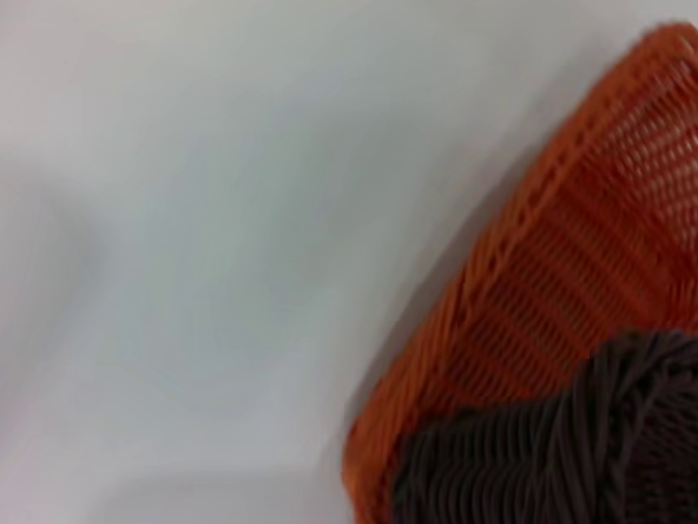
Which is at less depth: the spot at pixel (696, 297) or the spot at pixel (160, 131)?
spot at pixel (160, 131)
Estimate depth: the spot at pixel (592, 326). In m, please. Roughly is fine.
0.41
What's the distance to the spot at pixel (380, 262) from the camera position (m)? Roughly is fine.
0.36
Depth estimate for the spot at pixel (226, 333), please. In m, please. Roughly is fine.
0.32
